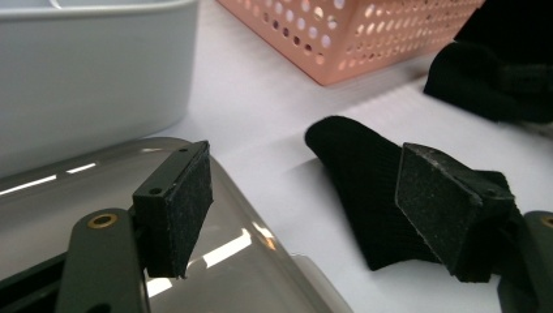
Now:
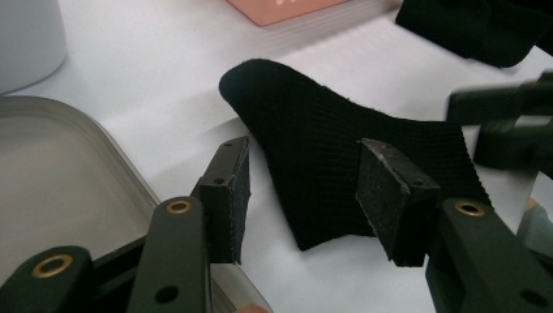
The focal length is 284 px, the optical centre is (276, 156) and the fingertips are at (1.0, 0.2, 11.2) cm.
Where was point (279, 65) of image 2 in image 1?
[352, 121]
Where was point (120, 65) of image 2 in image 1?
[222, 115]
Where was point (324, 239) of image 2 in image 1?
[392, 261]
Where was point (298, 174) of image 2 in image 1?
[368, 207]
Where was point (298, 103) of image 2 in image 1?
[367, 151]
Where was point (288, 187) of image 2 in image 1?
[360, 217]
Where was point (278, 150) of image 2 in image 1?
[351, 187]
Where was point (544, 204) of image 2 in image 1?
out of view
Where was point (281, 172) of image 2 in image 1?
[354, 205]
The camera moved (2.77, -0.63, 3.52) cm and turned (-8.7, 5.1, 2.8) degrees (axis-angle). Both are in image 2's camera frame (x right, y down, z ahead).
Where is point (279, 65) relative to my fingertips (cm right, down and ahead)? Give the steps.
Same point in image 1: (352, 121)
Lens distortion: small
Without the rotation = (352, 121) rotated by (8.7, -5.1, -2.8) degrees = (325, 74)
Parallax in x = 325 − 279 = 46 px
Pixels from centre = 325 − 276 = 49 px
Depth = (focal length × move right − pixels from centre × move ahead) / parallax = (284 × 2.77 − 49 × 3.52) / 46 = (786.68 − 172.48) / 46 = 614.2 / 46 = 13.4 cm
Right of the camera = (x − centre x) × depth / focal length = (279 − 276) × 13.4 / 284 = 0.1 cm
Down from the camera = (y − centre y) × depth / focal length = (65 − 156) × 13.4 / 284 = -4.3 cm
Offset = (right, down, depth) − fingertips = (0.1, -4.3, 13.4) − (1.0, 0.2, 11.2) = (-0.9, -4.5, 2.2) cm
Would the fingertips close on that exact spot? no
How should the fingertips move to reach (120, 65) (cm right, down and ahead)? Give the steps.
Same point in image 1: (222, 115)
Lens distortion: small
Without the rotation = (222, 115) rotated by (8.7, -5.1, -2.8) degrees = (190, 72)
Parallax in x = 190 − 120 = 70 px
Pixels from centre = 190 − 276 = -86 px
Depth = (focal length × move right − pixels from centre × move ahead) / parallax = (284 × 2.77 − (-86) × 3.52) / 70 = (786.68 − (-302.72)) / 70 = 1089.4 / 70 = 15.6 cm
Right of the camera = (x − centre x) × depth / focal length = (120 − 276) × 15.6 / 284 = -8.6 cm
Down from the camera = (y − centre y) × depth / focal length = (65 − 156) × 15.6 / 284 = -5.0 cm
Offset = (right, down, depth) − fingertips = (-8.6, -5.0, 15.6) − (1.0, 0.2, 11.2) = (-9.6, -5.2, 4.4) cm
Would the fingertips close on that exact spot? no
